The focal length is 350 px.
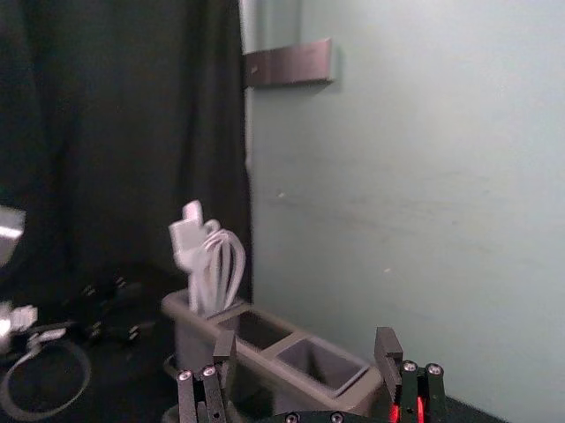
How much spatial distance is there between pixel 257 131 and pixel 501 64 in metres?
0.584

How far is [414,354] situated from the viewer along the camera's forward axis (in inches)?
31.53

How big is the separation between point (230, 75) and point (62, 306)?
68.9 centimetres

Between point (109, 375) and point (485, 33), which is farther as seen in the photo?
point (485, 33)

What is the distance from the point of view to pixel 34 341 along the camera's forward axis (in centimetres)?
38.7

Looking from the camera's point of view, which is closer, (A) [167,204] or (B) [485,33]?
(B) [485,33]

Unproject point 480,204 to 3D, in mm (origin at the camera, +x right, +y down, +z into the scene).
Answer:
(382, -16, 663)

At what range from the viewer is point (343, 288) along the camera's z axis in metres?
0.888

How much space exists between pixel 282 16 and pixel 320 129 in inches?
11.77

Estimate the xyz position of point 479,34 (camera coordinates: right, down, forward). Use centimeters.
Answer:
(35.5, -31.9, 61.8)

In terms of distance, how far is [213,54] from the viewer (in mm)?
883

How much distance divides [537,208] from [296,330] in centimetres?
53.9

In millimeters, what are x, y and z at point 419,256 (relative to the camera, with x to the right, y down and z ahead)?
(299, 95, 752)

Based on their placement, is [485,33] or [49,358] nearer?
[49,358]

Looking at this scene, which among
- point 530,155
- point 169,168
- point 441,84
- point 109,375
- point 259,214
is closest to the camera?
point 109,375

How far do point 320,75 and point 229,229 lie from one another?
0.489 m

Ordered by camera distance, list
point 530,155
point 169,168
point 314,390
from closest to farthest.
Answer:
1. point 314,390
2. point 530,155
3. point 169,168

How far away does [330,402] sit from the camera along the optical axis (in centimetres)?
23.5

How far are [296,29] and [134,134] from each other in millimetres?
465

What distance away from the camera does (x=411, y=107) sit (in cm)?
70.9

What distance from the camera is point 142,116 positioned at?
82.9 centimetres

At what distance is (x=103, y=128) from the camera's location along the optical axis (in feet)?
2.564

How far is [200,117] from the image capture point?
0.903 m
